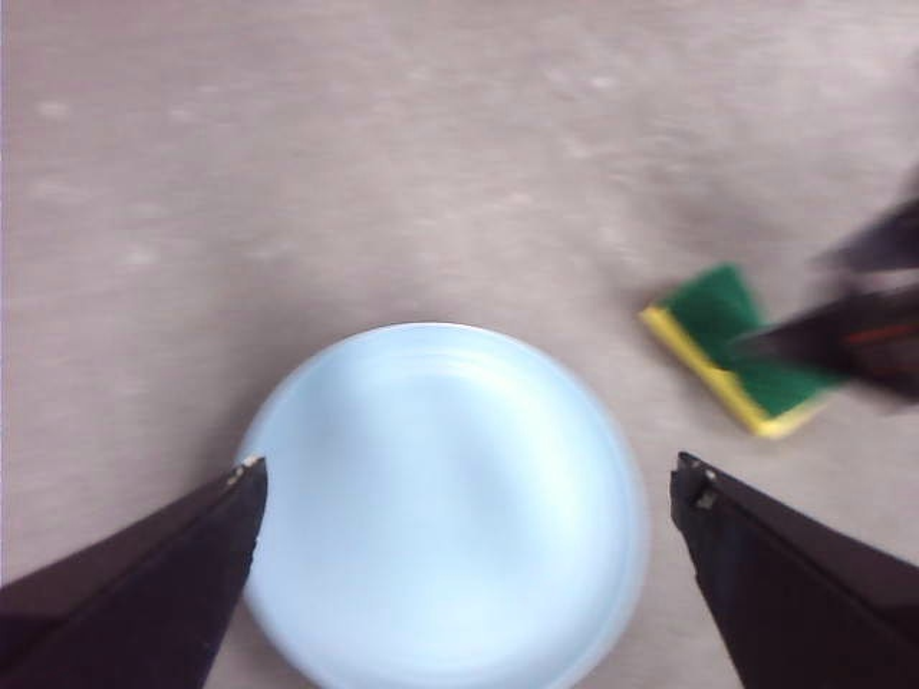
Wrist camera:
Operator question: how far should I jog the arm left/right and up/down to center on the plate at (x=454, y=534)?
=> left 0.8 cm; down 13.9 cm
Is the sponge at (x=700, y=319) left or right of the gripper, and by how much?
=> right 14.3 cm
What's the z-distance of the sponge at (x=700, y=319) from the camera?
=> ~40.8 cm
If the gripper moves 10 cm in the direction it points, is it still short of the plate at (x=454, y=534), or not?
=> yes
